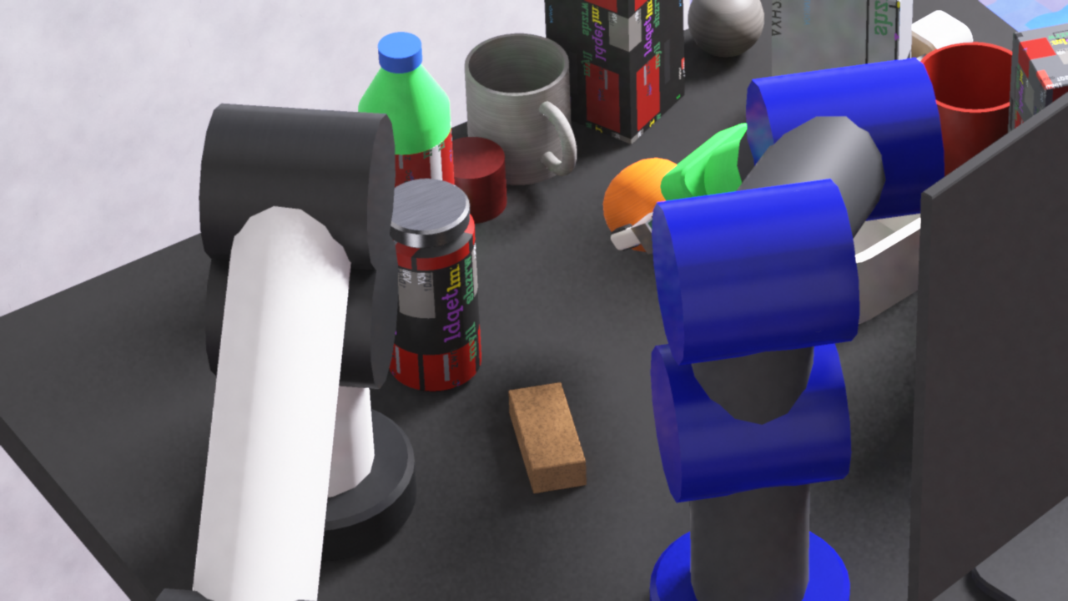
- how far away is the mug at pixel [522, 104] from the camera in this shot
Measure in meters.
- 2.96 m
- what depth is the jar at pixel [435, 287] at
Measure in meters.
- 2.77 m
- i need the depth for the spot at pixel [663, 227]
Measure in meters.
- 2.43 m
